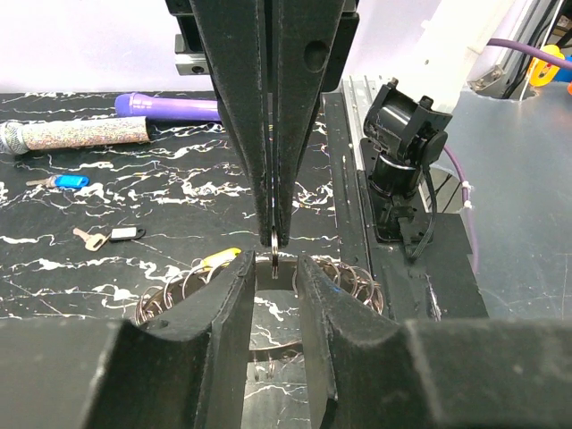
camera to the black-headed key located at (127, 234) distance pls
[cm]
44.7 centimetres from the camera.

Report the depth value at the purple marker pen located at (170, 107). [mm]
576 millimetres.

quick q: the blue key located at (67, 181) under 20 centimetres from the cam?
no

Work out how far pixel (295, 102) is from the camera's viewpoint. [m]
Looks like 0.120 metres.

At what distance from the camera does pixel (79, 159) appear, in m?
Around 0.546 metres.

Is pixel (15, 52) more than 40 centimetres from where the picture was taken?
yes

